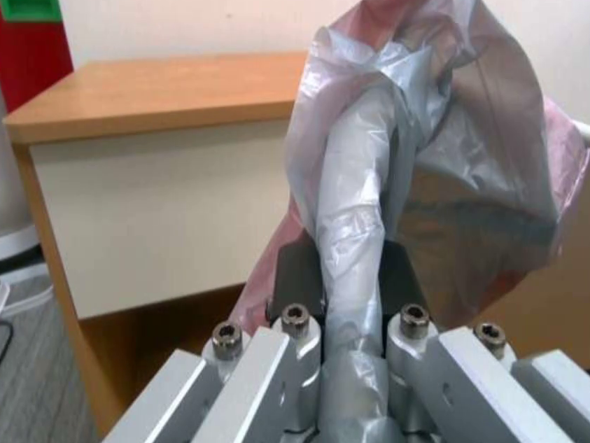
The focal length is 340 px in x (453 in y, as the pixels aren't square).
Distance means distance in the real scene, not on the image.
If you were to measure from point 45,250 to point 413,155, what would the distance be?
0.361 meters

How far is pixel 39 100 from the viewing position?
0.349 m

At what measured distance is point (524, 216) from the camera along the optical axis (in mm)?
136

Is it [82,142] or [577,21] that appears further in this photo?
[577,21]

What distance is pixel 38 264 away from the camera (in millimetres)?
926

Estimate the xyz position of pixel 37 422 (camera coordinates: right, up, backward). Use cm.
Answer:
(-45.9, -26.9, -60.9)

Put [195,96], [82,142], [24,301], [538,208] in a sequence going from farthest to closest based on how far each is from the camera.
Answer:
[24,301], [195,96], [82,142], [538,208]

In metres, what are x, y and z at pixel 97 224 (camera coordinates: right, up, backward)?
(-0.195, -0.002, -0.341)

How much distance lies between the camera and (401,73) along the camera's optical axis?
0.105m

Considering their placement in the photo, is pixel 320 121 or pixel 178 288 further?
pixel 178 288

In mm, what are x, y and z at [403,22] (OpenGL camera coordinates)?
(35, 49, -110)

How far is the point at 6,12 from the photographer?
2.156ft

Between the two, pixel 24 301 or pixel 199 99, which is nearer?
pixel 199 99

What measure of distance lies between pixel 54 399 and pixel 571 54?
1.360 metres

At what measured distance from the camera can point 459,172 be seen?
12.6 centimetres

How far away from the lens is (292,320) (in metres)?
0.089

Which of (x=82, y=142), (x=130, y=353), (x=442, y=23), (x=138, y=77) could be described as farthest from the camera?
(x=130, y=353)

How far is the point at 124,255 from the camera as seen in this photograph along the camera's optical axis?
35.9 centimetres

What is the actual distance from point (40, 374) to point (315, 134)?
81.1 cm

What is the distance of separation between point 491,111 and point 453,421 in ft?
0.273

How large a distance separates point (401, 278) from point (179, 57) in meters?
0.602

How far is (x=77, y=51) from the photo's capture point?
1.908 feet

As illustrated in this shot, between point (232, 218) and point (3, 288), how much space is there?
30.39 inches
